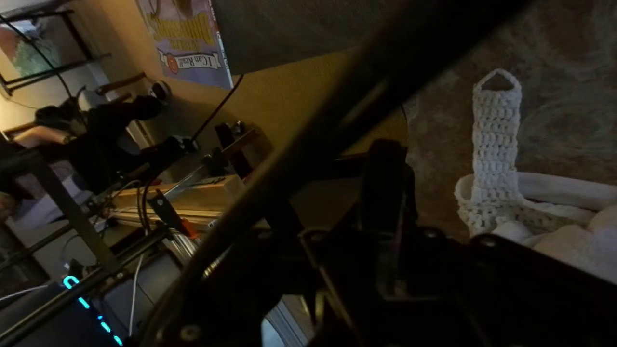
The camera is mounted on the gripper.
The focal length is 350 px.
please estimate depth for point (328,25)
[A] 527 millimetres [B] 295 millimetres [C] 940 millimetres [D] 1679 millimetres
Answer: [B] 295 millimetres
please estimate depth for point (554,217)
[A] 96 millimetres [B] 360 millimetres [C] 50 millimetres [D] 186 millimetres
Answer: [B] 360 millimetres
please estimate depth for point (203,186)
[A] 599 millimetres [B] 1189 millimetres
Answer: [A] 599 millimetres
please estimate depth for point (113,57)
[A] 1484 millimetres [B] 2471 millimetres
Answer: [B] 2471 millimetres
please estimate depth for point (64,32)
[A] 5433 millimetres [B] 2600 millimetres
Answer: [B] 2600 millimetres
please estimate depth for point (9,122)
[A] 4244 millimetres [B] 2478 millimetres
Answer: [B] 2478 millimetres
